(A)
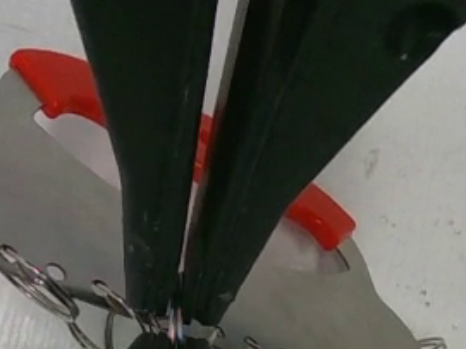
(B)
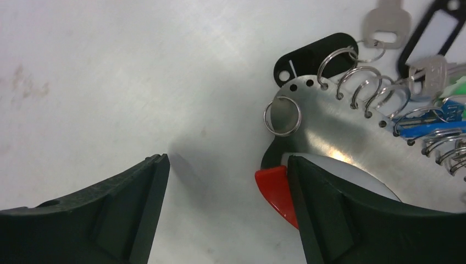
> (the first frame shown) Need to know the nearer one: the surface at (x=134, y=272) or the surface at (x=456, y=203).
The surface at (x=134, y=272).
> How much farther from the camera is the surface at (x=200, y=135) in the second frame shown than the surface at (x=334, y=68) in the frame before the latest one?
5.6 cm.
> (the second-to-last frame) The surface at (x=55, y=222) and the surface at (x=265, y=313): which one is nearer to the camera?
The surface at (x=55, y=222).
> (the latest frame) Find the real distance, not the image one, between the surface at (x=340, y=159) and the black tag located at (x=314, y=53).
6.4 cm.
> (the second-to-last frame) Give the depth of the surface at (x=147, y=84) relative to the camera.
9.9 cm.
